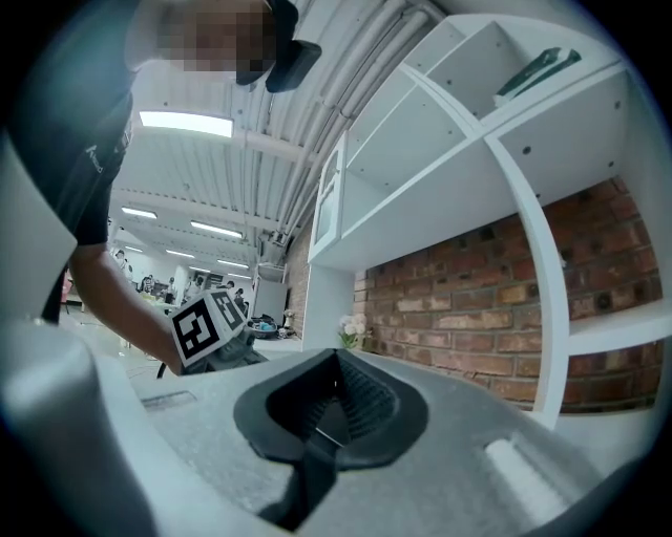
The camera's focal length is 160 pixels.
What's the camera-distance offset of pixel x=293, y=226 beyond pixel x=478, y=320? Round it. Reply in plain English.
By about 2.33 metres.
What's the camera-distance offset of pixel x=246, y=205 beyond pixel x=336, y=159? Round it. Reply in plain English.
By about 1.81 metres.
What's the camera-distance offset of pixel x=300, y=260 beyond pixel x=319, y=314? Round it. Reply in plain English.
By about 1.69 metres.
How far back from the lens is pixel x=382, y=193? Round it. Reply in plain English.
About 0.69 metres.
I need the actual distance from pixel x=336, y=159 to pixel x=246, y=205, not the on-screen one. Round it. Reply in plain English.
That's roughly 2.50 metres.
